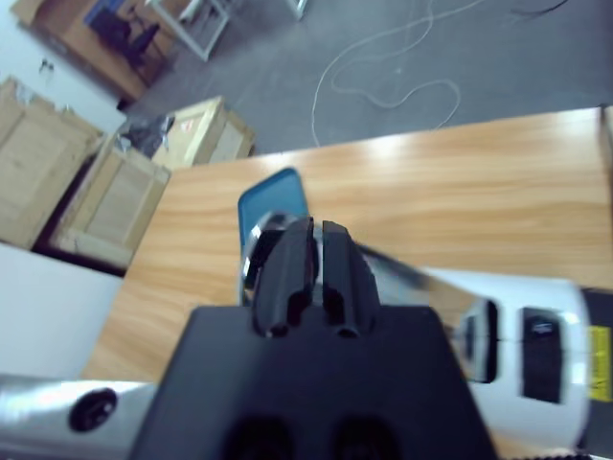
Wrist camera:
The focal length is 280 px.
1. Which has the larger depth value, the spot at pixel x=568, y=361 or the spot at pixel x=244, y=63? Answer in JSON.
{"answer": "spot at pixel x=244, y=63"}
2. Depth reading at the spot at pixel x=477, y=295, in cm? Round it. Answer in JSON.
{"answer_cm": 18}
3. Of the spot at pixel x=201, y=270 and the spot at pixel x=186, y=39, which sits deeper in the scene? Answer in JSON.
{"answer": "spot at pixel x=186, y=39"}
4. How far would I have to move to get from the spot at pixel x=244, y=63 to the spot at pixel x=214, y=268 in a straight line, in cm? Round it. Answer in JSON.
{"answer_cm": 276}
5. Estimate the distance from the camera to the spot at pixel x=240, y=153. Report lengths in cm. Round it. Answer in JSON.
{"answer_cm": 201}
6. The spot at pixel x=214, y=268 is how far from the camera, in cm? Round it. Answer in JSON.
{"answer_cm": 63}
